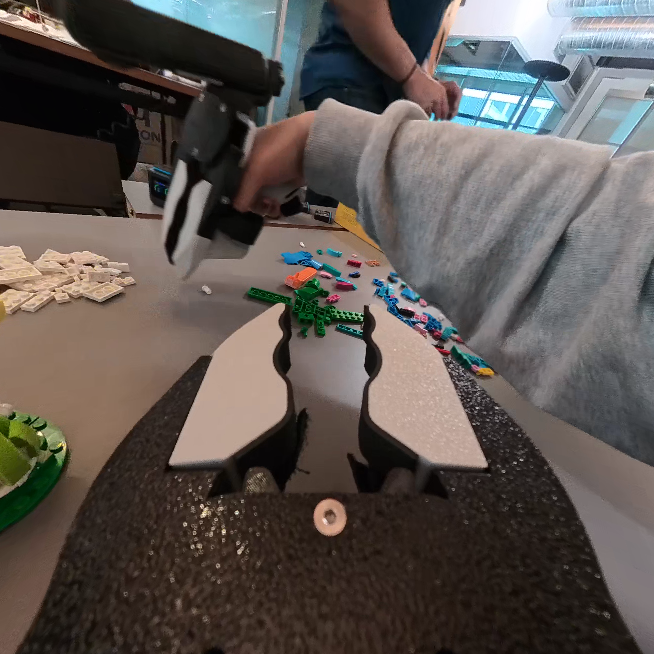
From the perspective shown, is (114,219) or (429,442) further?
(114,219)

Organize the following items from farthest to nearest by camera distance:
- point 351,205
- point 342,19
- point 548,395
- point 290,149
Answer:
1. point 342,19
2. point 351,205
3. point 290,149
4. point 548,395

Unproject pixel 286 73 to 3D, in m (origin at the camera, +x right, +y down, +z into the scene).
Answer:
(-0.581, -3.655, 3.949)

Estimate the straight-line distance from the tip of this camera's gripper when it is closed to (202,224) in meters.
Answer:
0.142

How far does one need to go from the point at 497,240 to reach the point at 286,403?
185 millimetres

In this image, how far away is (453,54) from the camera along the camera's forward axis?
14.385 ft

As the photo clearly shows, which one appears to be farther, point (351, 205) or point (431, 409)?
point (351, 205)

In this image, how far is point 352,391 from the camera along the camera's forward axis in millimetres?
232

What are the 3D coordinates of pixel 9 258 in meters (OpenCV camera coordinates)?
(-0.269, -0.058, 0.233)

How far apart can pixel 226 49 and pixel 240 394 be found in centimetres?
22.6

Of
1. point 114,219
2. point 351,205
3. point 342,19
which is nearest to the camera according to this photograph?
point 351,205

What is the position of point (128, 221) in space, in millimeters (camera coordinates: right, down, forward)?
(-259, -137, 358)

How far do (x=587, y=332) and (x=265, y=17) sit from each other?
451.7cm

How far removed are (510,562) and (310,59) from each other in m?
1.134

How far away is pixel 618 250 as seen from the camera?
14.5 centimetres

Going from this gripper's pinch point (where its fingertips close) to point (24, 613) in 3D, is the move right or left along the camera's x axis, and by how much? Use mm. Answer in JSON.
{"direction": "left", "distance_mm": 109}

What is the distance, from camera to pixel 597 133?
14.681 ft

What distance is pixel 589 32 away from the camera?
11.446ft

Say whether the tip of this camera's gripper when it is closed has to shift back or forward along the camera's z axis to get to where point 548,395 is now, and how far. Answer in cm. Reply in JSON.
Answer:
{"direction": "forward", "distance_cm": 1.9}

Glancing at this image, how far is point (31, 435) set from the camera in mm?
117

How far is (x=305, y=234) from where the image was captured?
20.55 inches

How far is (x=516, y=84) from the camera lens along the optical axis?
14.099 ft

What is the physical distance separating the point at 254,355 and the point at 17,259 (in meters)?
0.286

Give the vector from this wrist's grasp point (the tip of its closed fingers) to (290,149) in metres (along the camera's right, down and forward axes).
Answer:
(-0.031, -0.140, 0.088)

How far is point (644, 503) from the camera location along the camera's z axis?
224mm

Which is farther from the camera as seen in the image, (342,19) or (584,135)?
(584,135)

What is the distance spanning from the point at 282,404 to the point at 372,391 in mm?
26
